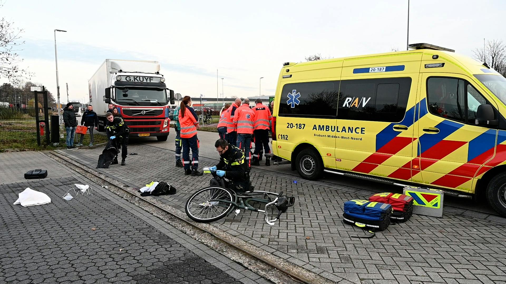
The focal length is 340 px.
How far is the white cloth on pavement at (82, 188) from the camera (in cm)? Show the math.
Edges: (74, 184), (89, 186)
Physical size ~ 33.0 cm
Size in the image = sqrt((89 - 74)**2 + (186 - 184)**2) = 15 px
Depth = focal length * physical size / size in the image = 340 * 33.0 / 15 = 748.0 cm
